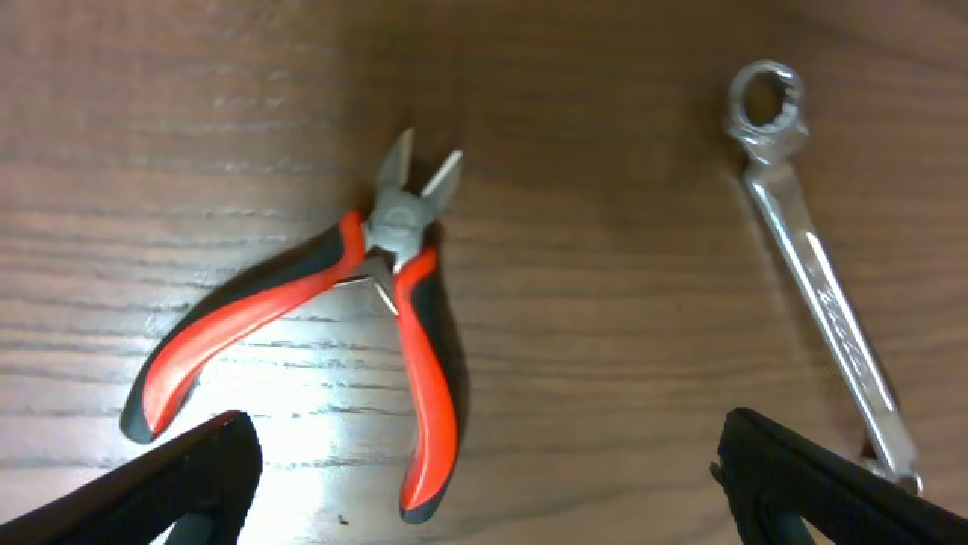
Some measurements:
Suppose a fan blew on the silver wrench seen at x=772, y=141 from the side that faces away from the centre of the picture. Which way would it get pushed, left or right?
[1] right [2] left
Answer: [2]
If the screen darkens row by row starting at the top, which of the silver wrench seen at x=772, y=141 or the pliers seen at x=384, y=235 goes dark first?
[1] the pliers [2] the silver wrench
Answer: [2]
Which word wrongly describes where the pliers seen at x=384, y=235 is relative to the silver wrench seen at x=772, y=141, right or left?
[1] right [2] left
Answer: [1]
